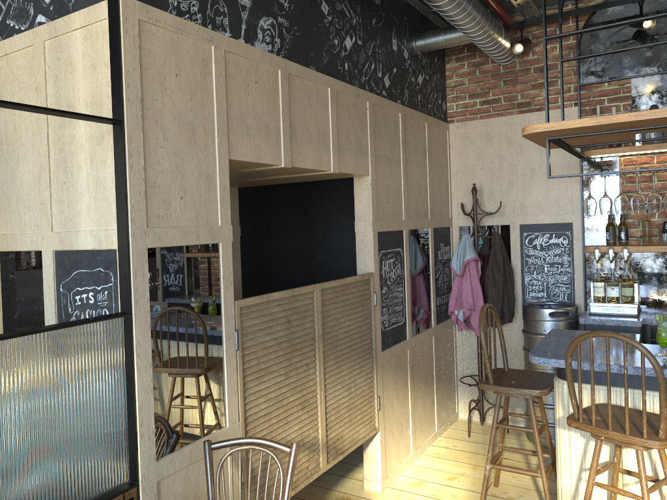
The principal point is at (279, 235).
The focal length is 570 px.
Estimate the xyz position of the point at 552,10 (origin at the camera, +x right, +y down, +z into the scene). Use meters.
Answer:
(2.10, -1.74, 4.43)

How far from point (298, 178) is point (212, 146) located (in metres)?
1.25

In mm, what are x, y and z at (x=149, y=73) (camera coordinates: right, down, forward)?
(-471, -588, 2083)

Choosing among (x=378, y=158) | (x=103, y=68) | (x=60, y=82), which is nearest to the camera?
(x=103, y=68)

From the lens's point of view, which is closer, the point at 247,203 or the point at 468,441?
the point at 468,441

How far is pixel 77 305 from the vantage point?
218 cm

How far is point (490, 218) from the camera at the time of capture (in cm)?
473

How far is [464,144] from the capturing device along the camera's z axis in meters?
4.83

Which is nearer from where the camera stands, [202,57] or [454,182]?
[202,57]

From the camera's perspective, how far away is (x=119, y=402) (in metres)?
1.98

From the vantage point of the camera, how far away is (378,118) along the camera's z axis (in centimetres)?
372

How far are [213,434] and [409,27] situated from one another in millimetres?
3264

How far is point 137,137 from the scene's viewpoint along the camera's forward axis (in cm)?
202

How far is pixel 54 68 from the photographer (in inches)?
86.9

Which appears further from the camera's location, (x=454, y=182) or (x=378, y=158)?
(x=454, y=182)

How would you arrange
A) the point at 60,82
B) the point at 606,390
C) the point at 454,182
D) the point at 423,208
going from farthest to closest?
the point at 454,182
the point at 423,208
the point at 606,390
the point at 60,82

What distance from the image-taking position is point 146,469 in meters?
2.02

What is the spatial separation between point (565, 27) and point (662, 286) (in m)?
2.04

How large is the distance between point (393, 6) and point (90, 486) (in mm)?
3499

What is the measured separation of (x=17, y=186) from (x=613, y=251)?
3.89 meters

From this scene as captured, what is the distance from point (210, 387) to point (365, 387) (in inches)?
57.2

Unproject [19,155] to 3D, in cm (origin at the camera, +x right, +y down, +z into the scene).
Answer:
(-106, -33, 236)

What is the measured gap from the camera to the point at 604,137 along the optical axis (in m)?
3.24
